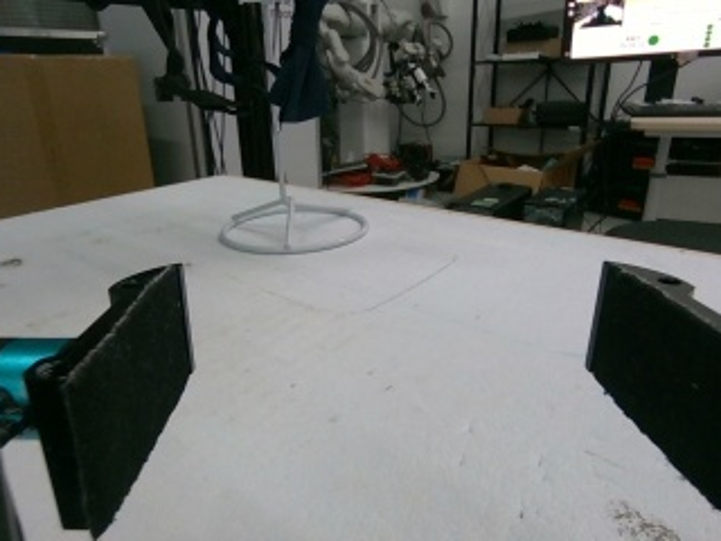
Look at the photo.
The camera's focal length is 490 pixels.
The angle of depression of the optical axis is 22 degrees.
